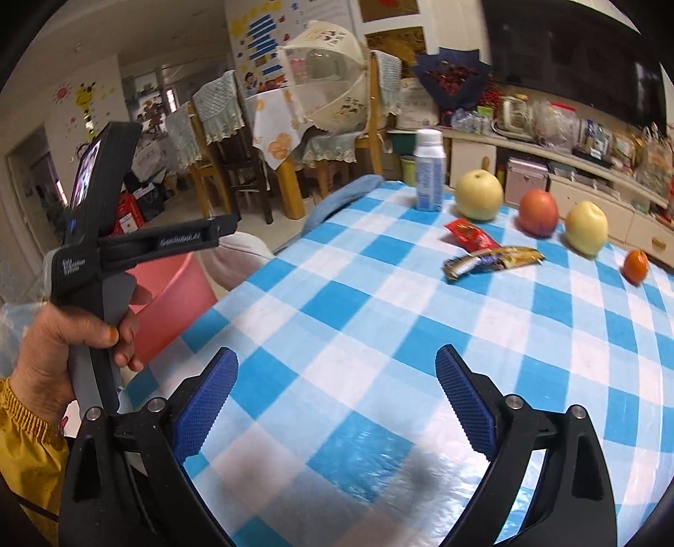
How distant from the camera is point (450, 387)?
9.4 cm

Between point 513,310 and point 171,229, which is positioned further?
point 513,310

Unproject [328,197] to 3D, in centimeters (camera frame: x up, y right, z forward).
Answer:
(15.0, -2.0, 46.6)

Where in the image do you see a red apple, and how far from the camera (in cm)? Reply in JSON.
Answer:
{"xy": [538, 211], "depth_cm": 28.6}

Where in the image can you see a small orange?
(636, 265)

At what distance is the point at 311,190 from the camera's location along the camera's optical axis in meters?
1.77

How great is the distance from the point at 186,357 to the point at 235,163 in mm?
1452

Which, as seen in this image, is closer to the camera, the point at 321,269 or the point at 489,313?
the point at 489,313

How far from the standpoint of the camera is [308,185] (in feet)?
5.80

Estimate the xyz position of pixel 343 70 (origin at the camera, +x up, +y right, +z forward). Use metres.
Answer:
(1.323, 0.028, 1.253)

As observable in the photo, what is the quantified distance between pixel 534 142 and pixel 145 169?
3.57 metres

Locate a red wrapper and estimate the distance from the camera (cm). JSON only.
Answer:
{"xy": [471, 237], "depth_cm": 30.1}

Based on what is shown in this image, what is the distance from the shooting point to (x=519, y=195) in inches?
39.94

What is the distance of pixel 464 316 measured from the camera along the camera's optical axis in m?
0.23

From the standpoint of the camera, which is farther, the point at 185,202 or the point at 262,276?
the point at 185,202

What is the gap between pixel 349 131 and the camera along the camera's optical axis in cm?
129.7

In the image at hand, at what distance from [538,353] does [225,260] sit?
474 mm

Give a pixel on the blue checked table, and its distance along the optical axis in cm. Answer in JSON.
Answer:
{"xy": [379, 336], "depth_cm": 23.2}

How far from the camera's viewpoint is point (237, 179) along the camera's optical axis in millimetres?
1576

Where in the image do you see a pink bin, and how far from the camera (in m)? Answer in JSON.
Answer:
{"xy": [169, 303], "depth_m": 0.258}

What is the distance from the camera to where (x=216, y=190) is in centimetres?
198.1

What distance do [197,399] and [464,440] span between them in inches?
6.76
